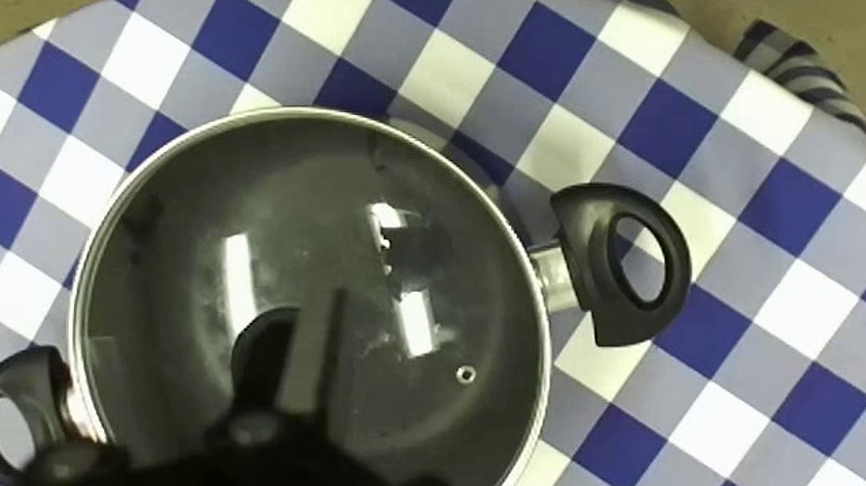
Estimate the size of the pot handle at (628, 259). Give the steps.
Real size ≈ 7.7 cm
Opposite edges: (605, 183), (651, 336)
Size in the image = √((651 - 605)² + (336 - 183)²) = 160 px
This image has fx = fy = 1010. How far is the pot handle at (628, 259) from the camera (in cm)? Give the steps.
Depth = focal length × real size / size in the image = 1010 × 7.7 / 160 = 48.6 cm
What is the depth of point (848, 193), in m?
0.560
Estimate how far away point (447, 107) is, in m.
0.584
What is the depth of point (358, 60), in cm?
58.8
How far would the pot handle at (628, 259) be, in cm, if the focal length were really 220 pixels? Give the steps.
Depth = focal length × real size / size in the image = 220 × 7.7 / 160 = 10.6 cm
